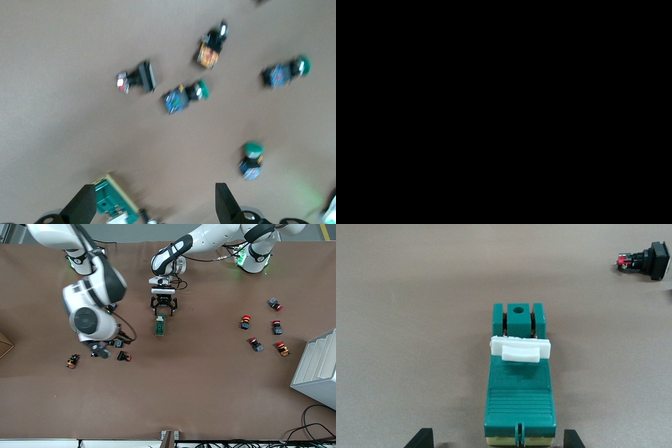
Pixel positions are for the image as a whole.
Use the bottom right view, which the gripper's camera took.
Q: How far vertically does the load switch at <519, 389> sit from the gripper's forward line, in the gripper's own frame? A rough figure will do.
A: up 4 cm
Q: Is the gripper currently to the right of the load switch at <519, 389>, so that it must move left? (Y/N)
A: N
